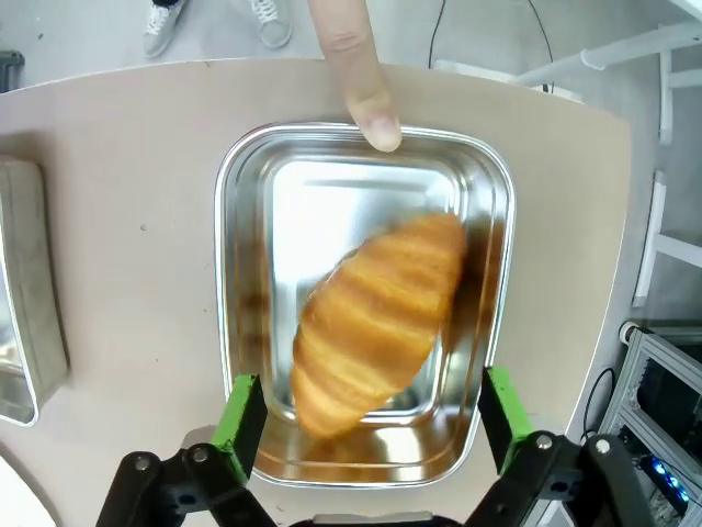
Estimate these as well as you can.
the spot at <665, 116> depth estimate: 98.1 cm.
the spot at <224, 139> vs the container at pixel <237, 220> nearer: The container at pixel <237, 220>.
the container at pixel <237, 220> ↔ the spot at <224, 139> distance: 5.7 cm.
